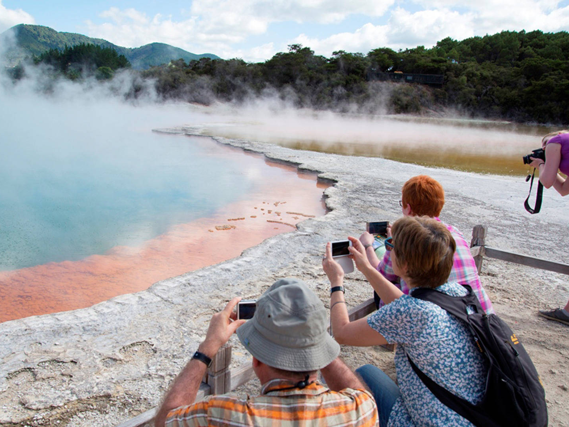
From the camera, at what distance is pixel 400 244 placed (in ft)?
4.38

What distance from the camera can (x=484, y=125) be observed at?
3061cm

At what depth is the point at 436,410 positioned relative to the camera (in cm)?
116

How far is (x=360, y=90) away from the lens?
121 ft

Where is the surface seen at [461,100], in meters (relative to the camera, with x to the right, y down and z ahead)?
(15.04, -9.62, 37.98)

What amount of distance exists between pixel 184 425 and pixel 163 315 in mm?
1727

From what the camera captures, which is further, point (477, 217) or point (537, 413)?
point (477, 217)

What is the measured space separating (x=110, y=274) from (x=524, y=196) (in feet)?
19.3

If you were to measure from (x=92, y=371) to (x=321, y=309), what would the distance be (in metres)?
1.49

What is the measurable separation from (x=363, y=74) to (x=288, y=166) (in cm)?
3455

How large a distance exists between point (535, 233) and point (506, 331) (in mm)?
3956

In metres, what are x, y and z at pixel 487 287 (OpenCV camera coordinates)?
(1.48, 0.54, 3.27)

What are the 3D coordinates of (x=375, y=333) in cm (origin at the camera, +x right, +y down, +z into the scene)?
(27, 35, 130)

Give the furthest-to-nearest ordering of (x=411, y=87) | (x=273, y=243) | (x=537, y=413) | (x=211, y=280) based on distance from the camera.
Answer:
(x=411, y=87) → (x=273, y=243) → (x=211, y=280) → (x=537, y=413)

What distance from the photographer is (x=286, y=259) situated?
352 centimetres

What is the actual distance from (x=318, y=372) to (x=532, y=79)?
136ft

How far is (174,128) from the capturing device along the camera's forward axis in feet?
47.9

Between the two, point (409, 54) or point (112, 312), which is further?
point (409, 54)

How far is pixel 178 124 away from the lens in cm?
1691

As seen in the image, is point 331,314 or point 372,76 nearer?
point 331,314

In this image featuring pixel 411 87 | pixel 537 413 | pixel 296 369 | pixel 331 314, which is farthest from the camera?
pixel 411 87

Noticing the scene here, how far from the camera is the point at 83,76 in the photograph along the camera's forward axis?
30.3 metres

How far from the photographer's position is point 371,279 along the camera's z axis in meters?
1.56
